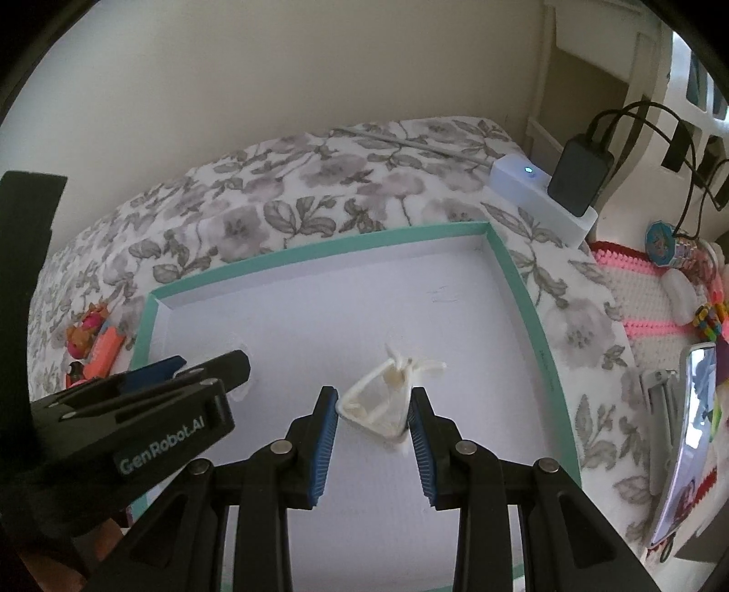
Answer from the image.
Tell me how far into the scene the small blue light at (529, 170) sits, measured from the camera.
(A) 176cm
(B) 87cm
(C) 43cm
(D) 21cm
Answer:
(D)
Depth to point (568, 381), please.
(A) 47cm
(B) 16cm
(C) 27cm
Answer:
(B)
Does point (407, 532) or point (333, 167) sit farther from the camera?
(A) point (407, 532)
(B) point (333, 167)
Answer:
(B)
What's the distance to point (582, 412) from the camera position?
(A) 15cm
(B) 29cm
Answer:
(A)
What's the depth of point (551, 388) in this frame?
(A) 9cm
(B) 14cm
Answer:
(B)
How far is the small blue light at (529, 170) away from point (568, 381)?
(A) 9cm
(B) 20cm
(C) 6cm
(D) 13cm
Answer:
(B)
